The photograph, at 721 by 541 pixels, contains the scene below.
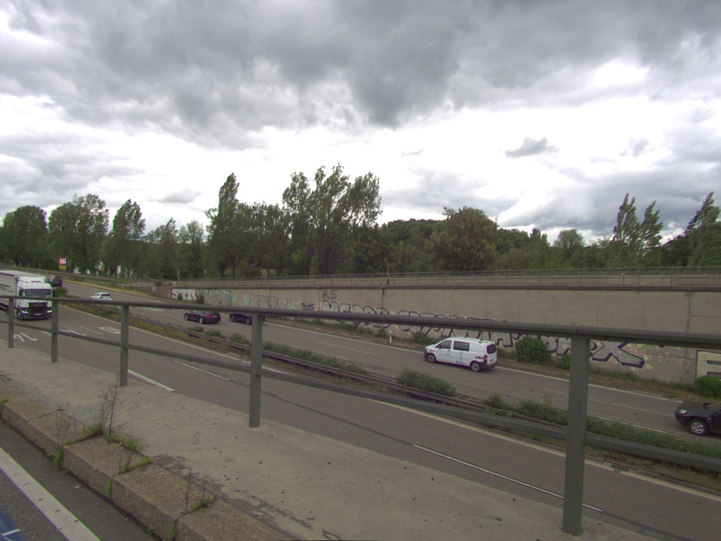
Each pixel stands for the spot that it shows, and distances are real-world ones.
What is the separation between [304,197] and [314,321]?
83.0 feet

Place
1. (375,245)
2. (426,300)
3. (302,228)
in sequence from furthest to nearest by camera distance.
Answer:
(302,228), (375,245), (426,300)

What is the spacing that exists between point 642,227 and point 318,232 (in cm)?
3726

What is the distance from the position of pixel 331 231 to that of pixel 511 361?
119 ft

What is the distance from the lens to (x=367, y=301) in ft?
138

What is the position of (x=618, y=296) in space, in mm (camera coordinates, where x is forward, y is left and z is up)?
(29942, -16427, -1598)

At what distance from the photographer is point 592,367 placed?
30585 mm

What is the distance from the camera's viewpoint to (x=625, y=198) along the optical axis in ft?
132

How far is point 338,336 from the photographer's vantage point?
136 feet

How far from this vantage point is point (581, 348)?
102ft

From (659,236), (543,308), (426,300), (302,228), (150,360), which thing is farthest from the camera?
(302,228)

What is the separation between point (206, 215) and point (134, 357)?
154 feet

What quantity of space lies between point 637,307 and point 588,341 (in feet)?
11.8

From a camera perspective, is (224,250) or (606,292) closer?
(606,292)

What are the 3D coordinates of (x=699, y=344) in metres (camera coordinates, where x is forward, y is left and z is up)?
(27.43, -19.55, -4.15)

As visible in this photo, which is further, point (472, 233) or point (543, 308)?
point (472, 233)

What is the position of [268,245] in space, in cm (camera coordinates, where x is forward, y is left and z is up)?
(6406, 1326, 356)

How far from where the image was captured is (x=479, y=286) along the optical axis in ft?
116

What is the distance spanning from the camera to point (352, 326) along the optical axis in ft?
141

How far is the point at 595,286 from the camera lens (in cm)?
3060

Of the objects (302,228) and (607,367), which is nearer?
(607,367)

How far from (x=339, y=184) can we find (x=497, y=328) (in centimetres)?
3372

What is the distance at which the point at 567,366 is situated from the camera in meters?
31.2
